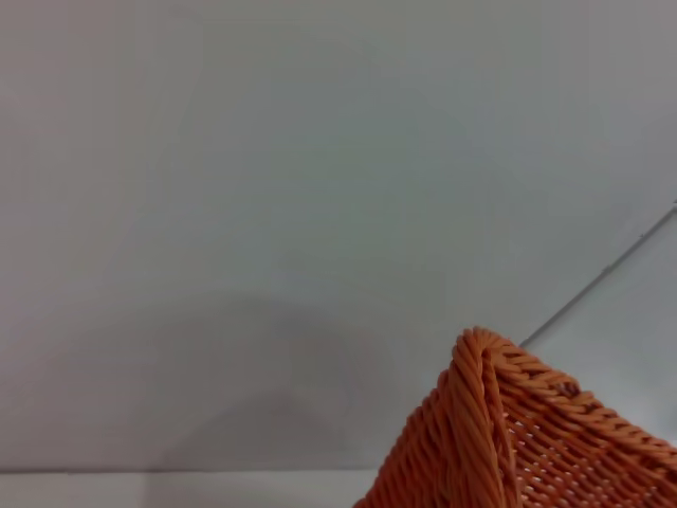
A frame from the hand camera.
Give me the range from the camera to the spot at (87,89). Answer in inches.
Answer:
6.2 in
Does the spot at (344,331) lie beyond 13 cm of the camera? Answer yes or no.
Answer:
Yes
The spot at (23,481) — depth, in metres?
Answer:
0.279 m
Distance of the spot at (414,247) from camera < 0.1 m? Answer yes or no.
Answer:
No
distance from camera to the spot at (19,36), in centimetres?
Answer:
14.3 cm
